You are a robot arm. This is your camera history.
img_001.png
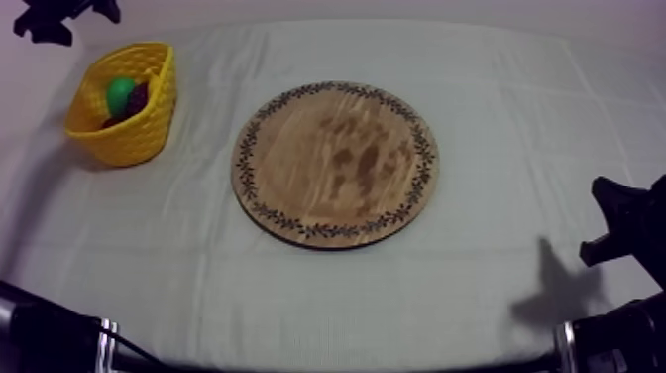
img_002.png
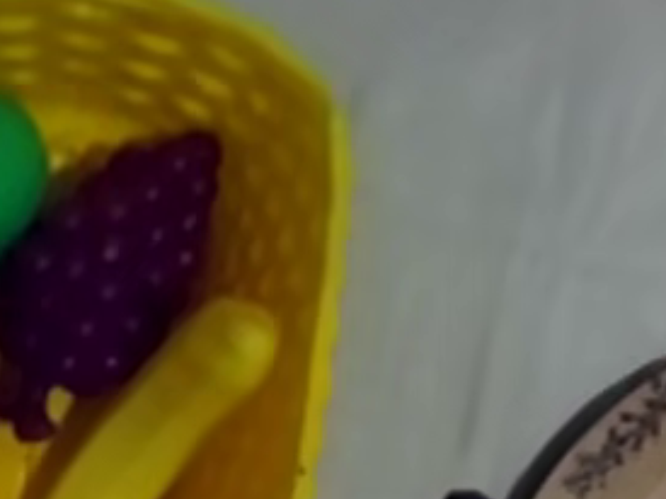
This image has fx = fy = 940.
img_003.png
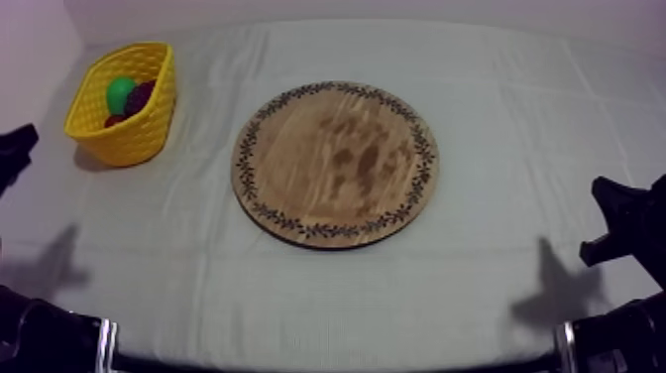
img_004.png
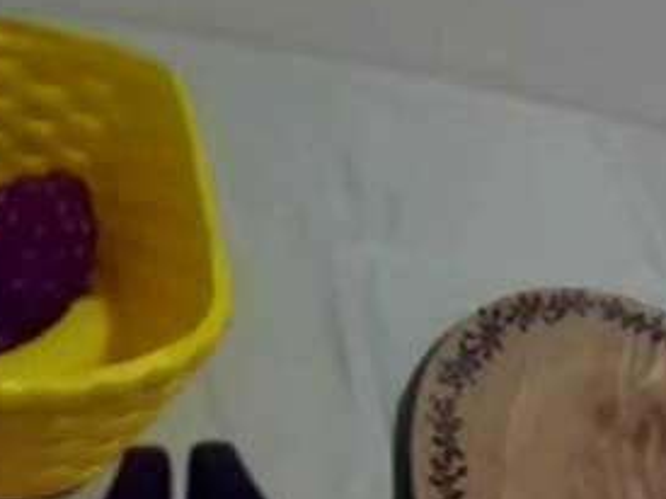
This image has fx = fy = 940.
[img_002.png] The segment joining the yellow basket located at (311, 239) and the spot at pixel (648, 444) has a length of 9.1 in.
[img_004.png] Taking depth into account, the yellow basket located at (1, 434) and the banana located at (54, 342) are 4.1 in apart.
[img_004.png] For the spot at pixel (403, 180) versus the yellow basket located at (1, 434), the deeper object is the spot at pixel (403, 180).
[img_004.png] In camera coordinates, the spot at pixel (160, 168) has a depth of 17.4 in.
